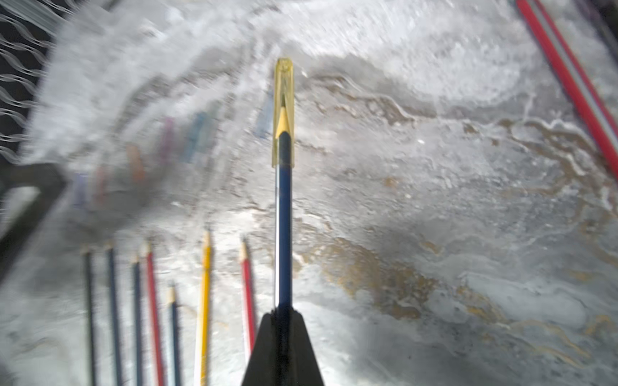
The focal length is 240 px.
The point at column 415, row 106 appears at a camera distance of 155 mm.
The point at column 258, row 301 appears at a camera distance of 168 mm.
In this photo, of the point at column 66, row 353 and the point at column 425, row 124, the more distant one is the point at column 66, row 353.
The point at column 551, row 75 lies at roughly 131 mm from the camera.
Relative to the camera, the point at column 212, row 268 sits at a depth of 191 mm.
